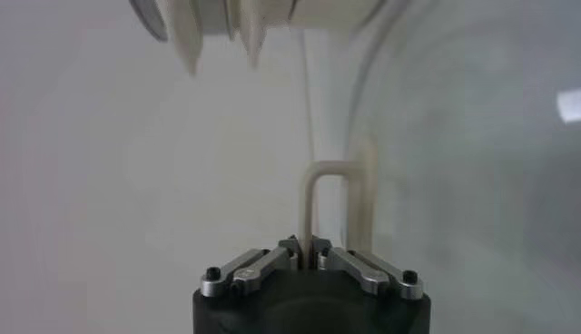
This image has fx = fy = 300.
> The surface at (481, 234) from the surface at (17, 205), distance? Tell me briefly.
Straight line: 721 millimeters.
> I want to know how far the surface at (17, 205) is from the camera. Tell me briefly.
Depth: 544 millimeters.
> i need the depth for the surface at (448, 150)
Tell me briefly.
About 228 millimeters from the camera.
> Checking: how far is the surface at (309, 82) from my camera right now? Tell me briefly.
About 588 millimeters from the camera.
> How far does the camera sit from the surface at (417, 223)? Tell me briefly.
Around 278 millimeters.
